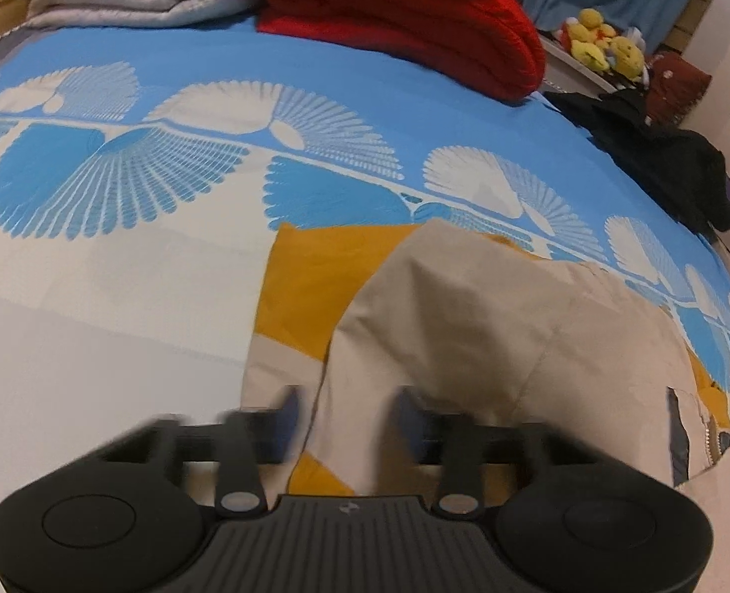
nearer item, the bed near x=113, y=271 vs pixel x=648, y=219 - The bed near x=113, y=271
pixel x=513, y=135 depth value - 56 cm
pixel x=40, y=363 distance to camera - 15 cm
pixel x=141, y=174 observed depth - 26 cm
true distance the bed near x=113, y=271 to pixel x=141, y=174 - 10 cm
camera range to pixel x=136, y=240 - 22 cm
